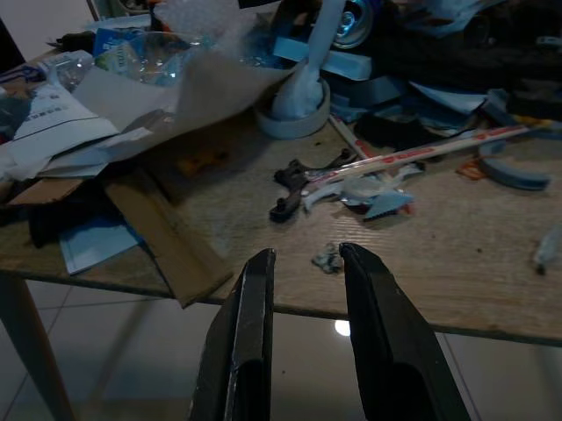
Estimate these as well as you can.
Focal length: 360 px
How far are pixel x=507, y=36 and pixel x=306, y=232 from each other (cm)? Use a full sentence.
The actual distance between pixel x=507, y=36 and pixel x=306, y=232 is close to 37.9 cm.
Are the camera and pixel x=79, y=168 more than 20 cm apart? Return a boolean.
true
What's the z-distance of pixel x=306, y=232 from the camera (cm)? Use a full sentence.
The distance from the camera to pixel x=306, y=232 comes out to 26.6 cm.
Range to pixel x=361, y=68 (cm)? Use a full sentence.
In camera coordinates, pixel x=361, y=68 has a depth of 35.9 cm.
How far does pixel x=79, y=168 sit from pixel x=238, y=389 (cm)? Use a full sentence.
Measured in 3D, the distance from pixel x=238, y=389 to pixel x=79, y=168 is 25.8 cm.
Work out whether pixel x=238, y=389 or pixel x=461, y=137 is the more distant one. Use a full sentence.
As for pixel x=238, y=389 and pixel x=461, y=137, the farther away is pixel x=461, y=137.
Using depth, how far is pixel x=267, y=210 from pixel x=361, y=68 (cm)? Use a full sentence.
In the real scene, pixel x=267, y=210 and pixel x=361, y=68 are separated by 18.4 cm, point to point.
